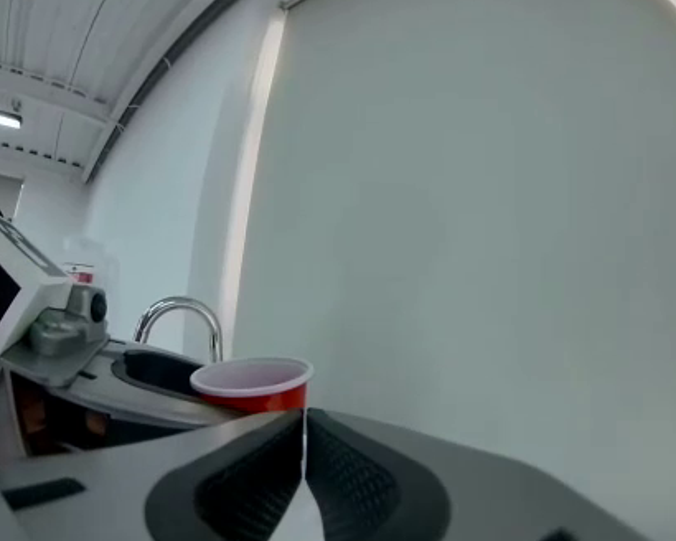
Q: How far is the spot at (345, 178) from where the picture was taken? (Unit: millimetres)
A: approx. 612 millimeters
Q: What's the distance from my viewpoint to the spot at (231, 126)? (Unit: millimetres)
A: approx. 725 millimeters
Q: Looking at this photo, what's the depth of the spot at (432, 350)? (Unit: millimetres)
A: approx. 455 millimeters
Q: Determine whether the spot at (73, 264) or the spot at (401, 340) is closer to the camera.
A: the spot at (401, 340)
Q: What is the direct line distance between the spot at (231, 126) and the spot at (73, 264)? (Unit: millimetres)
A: approx. 1128 millimeters
